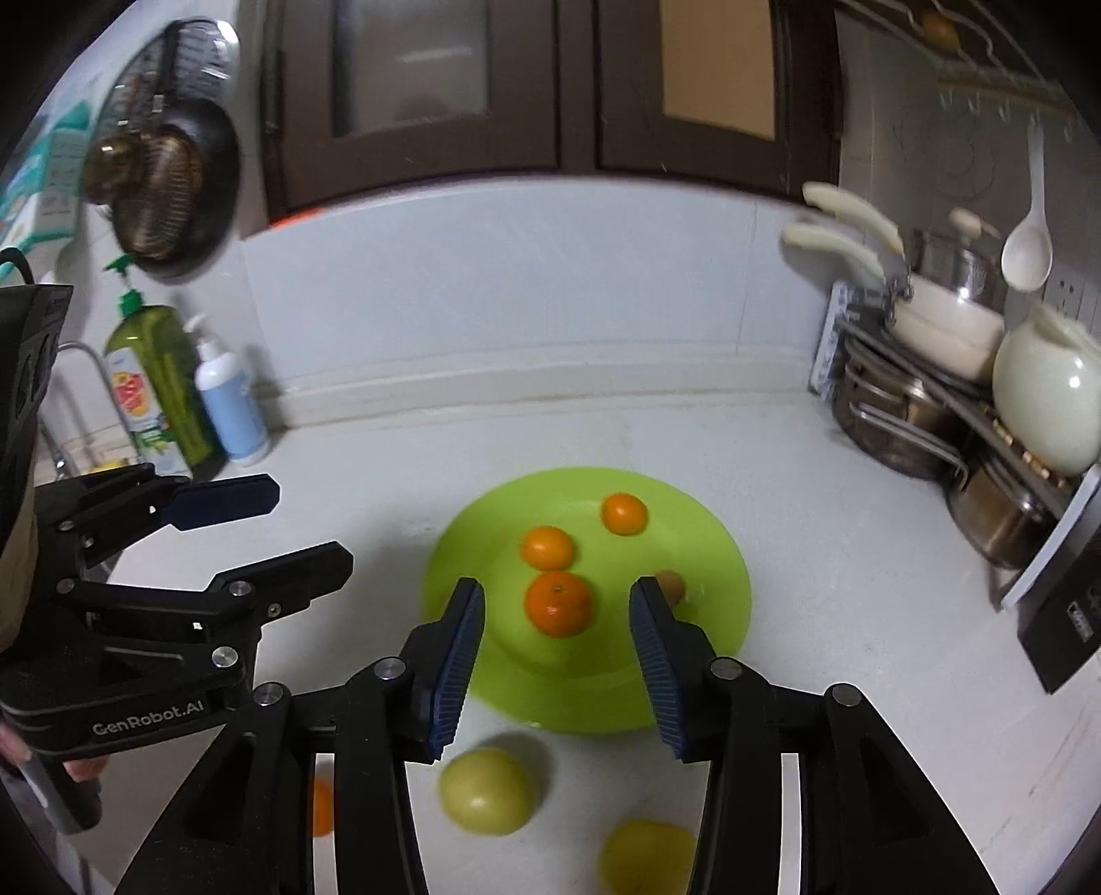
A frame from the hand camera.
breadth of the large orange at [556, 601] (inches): 1.6
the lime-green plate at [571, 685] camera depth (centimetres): 22.3
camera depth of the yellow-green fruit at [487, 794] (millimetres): 147
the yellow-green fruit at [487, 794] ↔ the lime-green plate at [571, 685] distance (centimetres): 8.8
